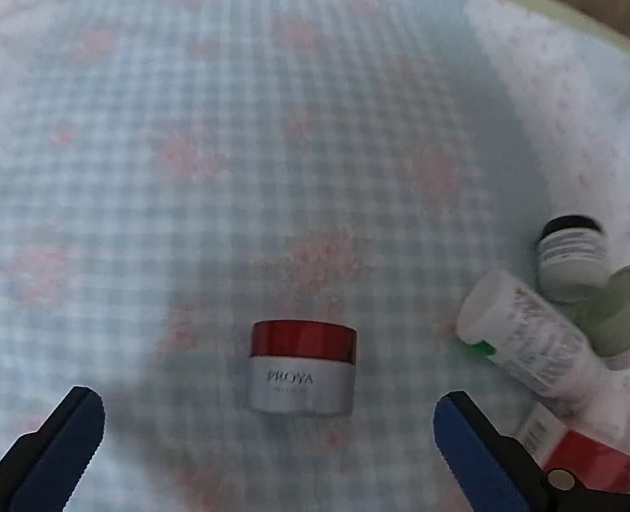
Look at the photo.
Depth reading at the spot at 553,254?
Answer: 26.2cm
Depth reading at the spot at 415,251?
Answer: 27.7cm
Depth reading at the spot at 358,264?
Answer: 26.6cm
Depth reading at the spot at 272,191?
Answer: 27.6cm
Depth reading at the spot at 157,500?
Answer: 18.9cm
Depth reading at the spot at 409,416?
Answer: 23.4cm
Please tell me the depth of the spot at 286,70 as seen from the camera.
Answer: 32.5cm
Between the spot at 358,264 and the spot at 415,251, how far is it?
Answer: 4.4cm
